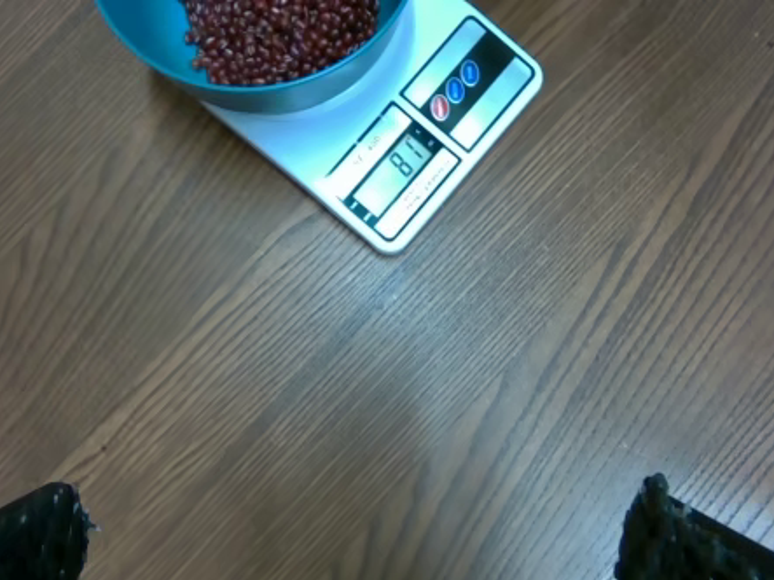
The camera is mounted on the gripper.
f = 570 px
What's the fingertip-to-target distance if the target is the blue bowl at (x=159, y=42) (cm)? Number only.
30.2
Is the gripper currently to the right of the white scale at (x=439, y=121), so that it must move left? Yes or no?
No
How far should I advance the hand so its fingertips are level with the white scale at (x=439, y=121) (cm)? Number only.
28.9
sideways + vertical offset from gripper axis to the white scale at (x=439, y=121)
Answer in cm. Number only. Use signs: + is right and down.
(4.6, -2.7)
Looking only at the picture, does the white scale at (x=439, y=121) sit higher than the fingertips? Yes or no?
Yes
